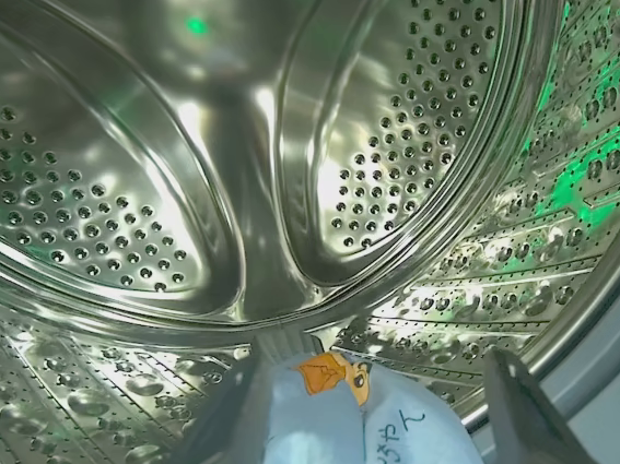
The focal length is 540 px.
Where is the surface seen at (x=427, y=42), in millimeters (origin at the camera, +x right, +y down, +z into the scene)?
(93, -151, 430)

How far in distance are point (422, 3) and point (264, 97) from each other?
0.461ft

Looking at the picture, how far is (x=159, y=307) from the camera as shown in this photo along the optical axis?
503 millimetres

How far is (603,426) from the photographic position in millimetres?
175

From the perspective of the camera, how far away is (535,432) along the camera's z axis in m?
0.075

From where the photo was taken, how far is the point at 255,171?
0.444 meters

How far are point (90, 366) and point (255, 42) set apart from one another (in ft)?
0.896

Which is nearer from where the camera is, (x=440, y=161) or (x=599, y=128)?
(x=599, y=128)

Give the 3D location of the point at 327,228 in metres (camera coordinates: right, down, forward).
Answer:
(0.016, -0.002, 0.485)

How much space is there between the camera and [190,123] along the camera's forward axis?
0.423 metres

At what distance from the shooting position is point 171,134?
42.8cm

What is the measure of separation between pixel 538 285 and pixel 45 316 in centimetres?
38.8

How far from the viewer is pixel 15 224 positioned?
1.513 ft

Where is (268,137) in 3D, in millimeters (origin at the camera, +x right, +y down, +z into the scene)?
(-31, -73, 432)

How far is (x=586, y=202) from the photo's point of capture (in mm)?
354

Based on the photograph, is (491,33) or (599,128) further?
(491,33)

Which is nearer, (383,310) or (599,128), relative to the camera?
(599,128)

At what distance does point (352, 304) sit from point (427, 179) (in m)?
0.135

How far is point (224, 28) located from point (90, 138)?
13.5 centimetres

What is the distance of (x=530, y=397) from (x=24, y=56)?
416 millimetres

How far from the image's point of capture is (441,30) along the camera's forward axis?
0.427 m
